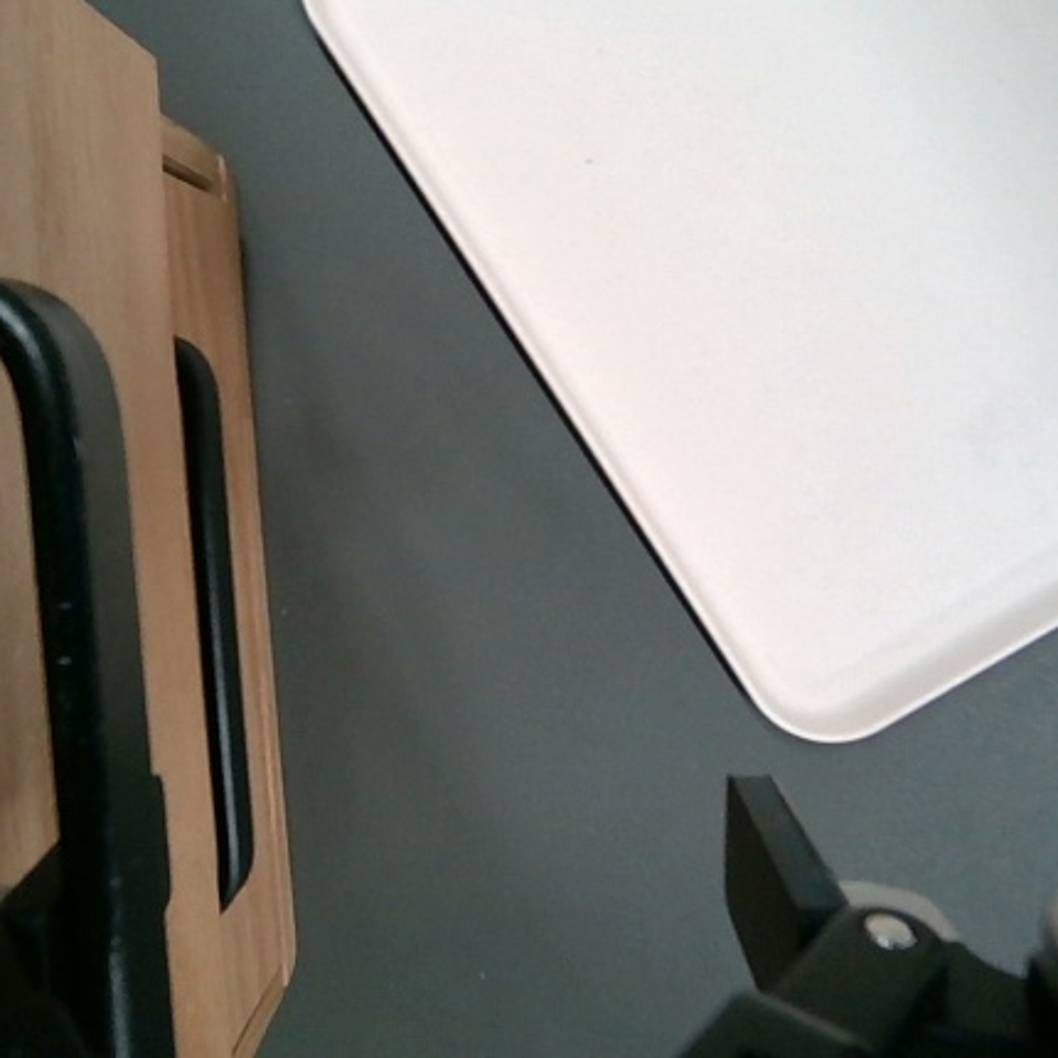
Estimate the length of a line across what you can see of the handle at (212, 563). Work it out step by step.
Physical size ≈ 15.1 cm
Edges: (195, 349), (240, 888)
Apparent size = √((240 - 195)² + (888 - 349)²) = 541 px
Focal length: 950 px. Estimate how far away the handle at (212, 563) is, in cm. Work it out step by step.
Distance from the camera = focal length × physical size / apparent size = 950 × 15.1 / 541 = 26.5 cm
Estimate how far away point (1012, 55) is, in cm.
34.9
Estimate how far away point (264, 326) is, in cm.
38.5
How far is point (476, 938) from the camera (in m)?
0.400
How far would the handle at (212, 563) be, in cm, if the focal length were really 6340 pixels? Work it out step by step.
Distance from the camera = focal length × physical size / apparent size = 6340 × 15.1 / 541 = 177.0 cm
